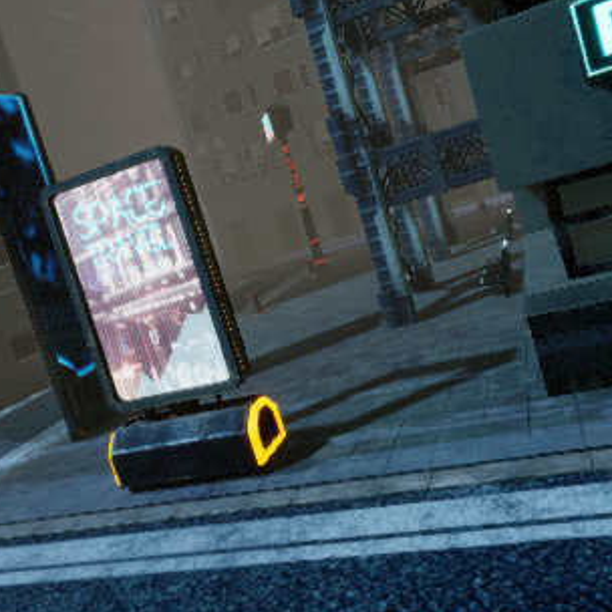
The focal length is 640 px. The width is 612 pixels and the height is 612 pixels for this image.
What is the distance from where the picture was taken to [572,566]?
13.0 ft

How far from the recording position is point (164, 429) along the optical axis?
6.84m

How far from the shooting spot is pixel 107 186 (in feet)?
170

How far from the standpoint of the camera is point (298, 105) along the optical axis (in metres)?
32.5

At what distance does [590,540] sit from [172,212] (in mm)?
59118

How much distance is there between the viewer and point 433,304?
11765mm

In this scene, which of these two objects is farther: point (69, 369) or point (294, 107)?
point (294, 107)

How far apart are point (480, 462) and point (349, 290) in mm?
10940

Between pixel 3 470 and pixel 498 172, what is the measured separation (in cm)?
826

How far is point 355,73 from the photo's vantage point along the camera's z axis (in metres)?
12.5

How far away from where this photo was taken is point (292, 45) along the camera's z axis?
31802mm

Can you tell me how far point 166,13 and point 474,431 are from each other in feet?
116

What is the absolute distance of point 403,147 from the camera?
10169mm

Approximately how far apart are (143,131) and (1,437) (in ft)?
163

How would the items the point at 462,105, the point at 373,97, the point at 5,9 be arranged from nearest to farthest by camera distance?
1. the point at 373,97
2. the point at 462,105
3. the point at 5,9

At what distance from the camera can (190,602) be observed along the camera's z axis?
4.78 m

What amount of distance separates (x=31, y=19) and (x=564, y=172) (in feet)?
171

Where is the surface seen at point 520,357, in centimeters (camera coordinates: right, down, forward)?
(250, 56, 765)

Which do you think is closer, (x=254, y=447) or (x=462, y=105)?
(x=254, y=447)

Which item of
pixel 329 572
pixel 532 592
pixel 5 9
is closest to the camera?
pixel 532 592

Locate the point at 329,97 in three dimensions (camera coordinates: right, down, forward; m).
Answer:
(0.37, -3.42, 10.27)

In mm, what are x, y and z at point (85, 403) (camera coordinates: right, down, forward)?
(-3428, 1470, 10019)
